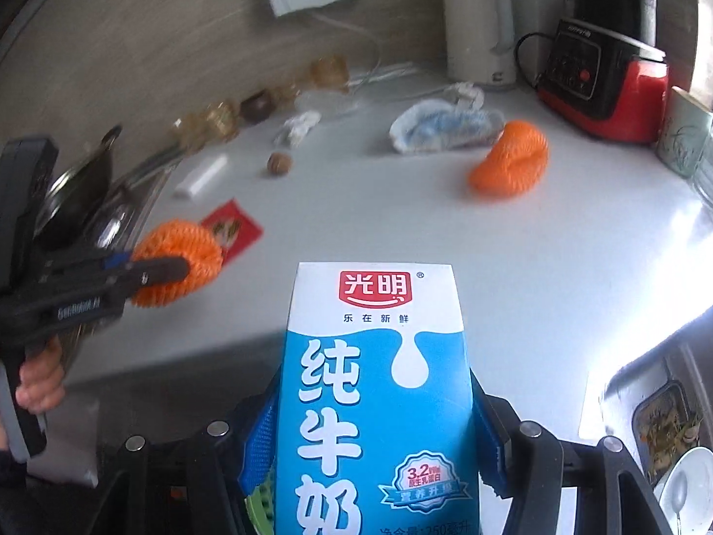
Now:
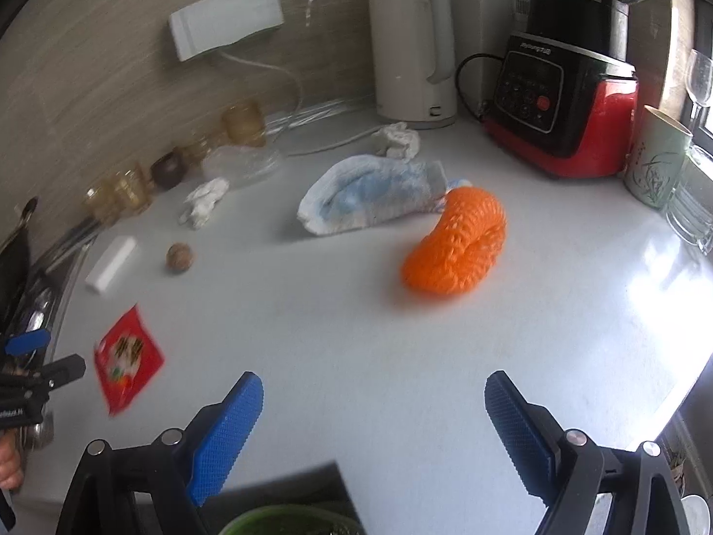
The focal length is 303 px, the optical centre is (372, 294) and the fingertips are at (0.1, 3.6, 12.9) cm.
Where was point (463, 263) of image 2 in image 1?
[514, 171]
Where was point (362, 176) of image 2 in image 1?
[438, 114]
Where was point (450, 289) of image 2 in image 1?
[505, 185]
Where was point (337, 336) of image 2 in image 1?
[418, 216]
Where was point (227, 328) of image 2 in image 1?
[325, 210]
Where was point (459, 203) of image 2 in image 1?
[512, 131]
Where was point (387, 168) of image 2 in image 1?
[458, 111]
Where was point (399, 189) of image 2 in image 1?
[468, 125]
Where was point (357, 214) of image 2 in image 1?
[434, 140]
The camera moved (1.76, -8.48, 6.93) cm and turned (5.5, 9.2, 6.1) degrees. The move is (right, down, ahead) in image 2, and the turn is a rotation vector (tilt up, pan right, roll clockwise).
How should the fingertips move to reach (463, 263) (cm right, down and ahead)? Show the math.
Match in image 1: (514, 171)
Lens distortion: too large to triangulate
Depth: about 21.5 cm
Right of the camera: about 6.7 cm
Down from the camera: about -2.3 cm
From the fingertips = (right, down, depth) - fingertips = (6.7, -2.3, 21.5) - (0.1, 3.6, 12.9) = (6.6, -5.9, 8.6) cm
Would the fingertips close on that exact spot? no
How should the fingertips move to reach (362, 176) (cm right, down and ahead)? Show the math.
Match in image 1: (438, 114)
Lens distortion: too large to triangulate
Depth: about 31.6 cm
Right of the camera: about -1.1 cm
Down from the camera: about -13.1 cm
From the fingertips = (right, down, depth) - fingertips = (-1.1, -13.1, 31.6) - (0.1, 3.6, 12.9) = (-1.2, -16.7, 18.7) cm
Would the fingertips close on that exact spot? no
